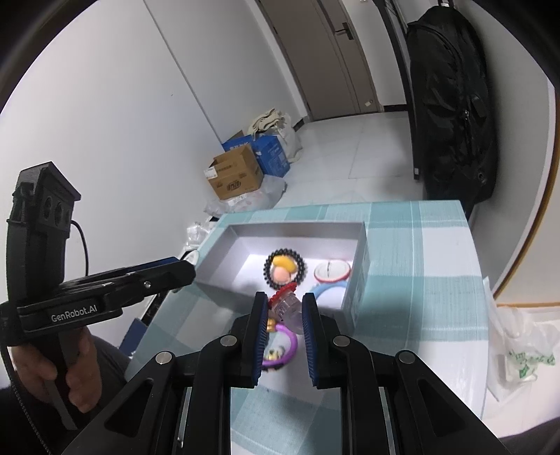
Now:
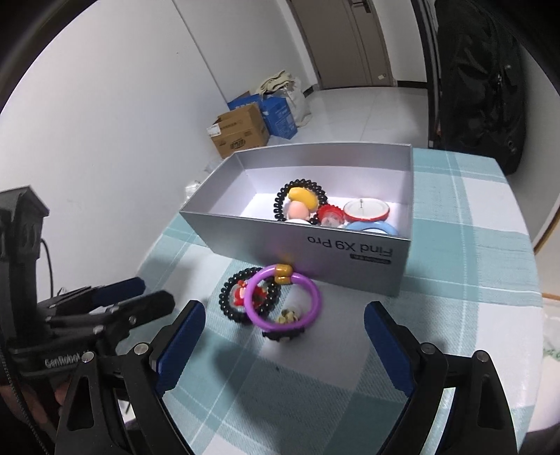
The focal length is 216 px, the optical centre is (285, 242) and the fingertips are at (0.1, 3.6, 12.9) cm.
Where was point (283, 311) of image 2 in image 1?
[270, 350]
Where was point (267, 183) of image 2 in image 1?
[258, 247]
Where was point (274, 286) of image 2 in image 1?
[265, 334]
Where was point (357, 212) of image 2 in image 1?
[324, 274]
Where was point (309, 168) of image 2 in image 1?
[289, 239]
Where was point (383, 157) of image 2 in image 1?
[342, 231]
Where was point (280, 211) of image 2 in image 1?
[268, 274]
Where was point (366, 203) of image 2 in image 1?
[333, 265]
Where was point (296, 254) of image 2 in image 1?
[278, 310]
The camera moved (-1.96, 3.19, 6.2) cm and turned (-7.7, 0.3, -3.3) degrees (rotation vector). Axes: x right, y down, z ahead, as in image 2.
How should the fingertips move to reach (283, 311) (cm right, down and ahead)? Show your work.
Same point in image 1: (270, 350)
Lens distortion: too large to triangulate
Depth ≈ 14.7 cm
Right of the camera = (x − centre x) × depth / focal length = (283 − 285) × 14.7 / 216 = -0.1 cm
Down from the camera = (y − centre y) × depth / focal length = (311 − 242) × 14.7 / 216 = 4.7 cm
Offset = (right, down, depth) − fingertips = (-0.1, 4.7, 14.7) − (0.1, 3.6, 12.9) = (-0.2, 1.1, 1.8) cm
Would the fingertips close on that exact spot? maybe
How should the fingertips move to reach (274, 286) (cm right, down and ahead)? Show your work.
Same point in image 1: (265, 334)
Lens distortion: too large to triangulate
Depth ≈ 16.4 cm
Right of the camera = (x − centre x) × depth / focal length = (274 − 285) × 16.4 / 216 = -0.8 cm
Down from the camera = (y − centre y) × depth / focal length = (286 − 242) × 16.4 / 216 = 3.3 cm
Offset = (right, down, depth) − fingertips = (-0.8, 3.3, 16.4) − (0.1, 3.6, 12.9) = (-0.9, -0.3, 3.5) cm
Would the fingertips close on that exact spot? no
